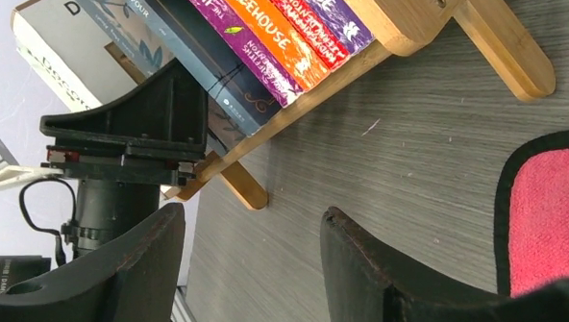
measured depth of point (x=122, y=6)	30.1 cm
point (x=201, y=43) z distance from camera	26.2 cm
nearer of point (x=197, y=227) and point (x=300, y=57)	point (x=300, y=57)
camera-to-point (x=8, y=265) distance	24.0 cm
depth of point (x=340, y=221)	12.4 cm
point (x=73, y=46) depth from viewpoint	36.4 cm
